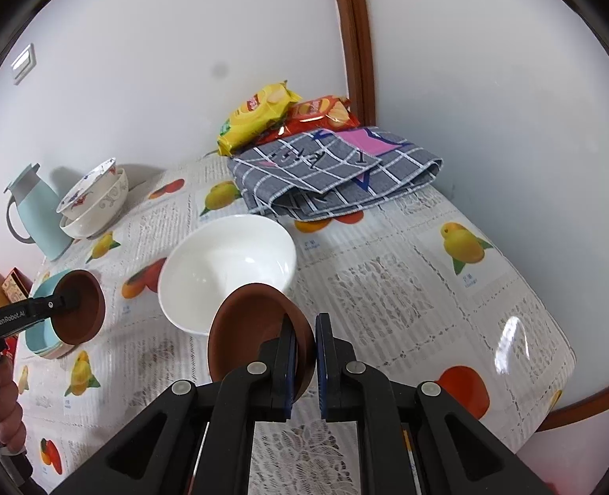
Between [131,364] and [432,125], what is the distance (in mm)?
610

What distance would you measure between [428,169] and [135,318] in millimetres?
423

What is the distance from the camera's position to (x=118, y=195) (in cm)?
36.8

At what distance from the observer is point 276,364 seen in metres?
0.08

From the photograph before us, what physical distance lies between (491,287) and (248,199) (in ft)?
0.98

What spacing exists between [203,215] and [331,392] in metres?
0.33

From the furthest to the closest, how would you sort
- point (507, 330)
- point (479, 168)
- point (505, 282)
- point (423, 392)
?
point (479, 168) → point (505, 282) → point (507, 330) → point (423, 392)

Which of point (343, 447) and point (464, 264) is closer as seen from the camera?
point (343, 447)

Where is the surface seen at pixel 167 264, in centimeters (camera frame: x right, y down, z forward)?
(-12.4, 1.4, 19.5)

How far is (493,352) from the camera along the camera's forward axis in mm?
148

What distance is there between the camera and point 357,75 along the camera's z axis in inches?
19.56

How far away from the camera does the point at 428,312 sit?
19.0cm

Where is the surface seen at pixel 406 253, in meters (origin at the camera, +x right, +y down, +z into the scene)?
(0.106, 0.006, 0.237)

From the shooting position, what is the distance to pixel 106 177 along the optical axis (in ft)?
1.12

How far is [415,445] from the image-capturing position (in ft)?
0.16

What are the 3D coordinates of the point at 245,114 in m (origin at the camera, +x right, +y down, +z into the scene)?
(-0.113, -0.258, 0.410)

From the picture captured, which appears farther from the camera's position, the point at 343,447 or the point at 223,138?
the point at 223,138

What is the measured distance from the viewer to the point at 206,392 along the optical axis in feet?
0.21

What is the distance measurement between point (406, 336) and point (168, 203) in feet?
1.36

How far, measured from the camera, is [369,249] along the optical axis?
0.25 metres

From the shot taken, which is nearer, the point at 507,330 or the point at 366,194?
the point at 507,330

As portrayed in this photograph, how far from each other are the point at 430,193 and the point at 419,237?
0.09 metres

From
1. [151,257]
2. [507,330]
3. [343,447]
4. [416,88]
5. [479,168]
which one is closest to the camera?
[343,447]
